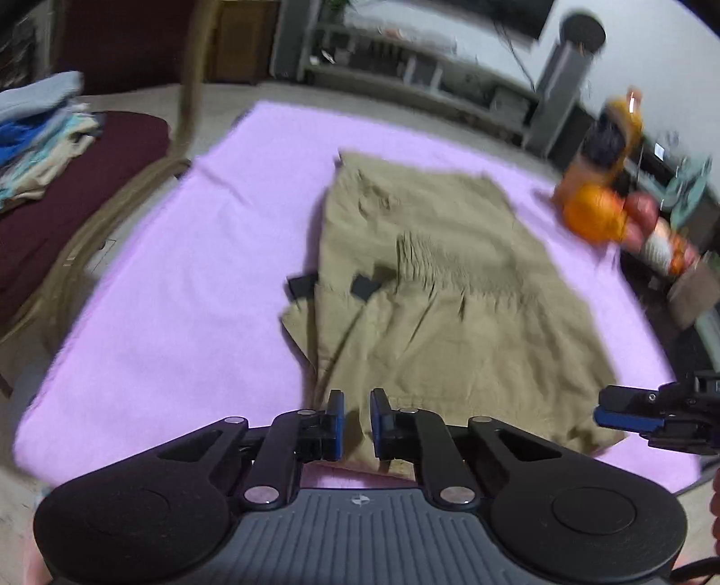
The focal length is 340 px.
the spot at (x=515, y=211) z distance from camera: 16.5 in
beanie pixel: not in this picture
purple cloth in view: yes
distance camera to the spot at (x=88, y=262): 8.4 in
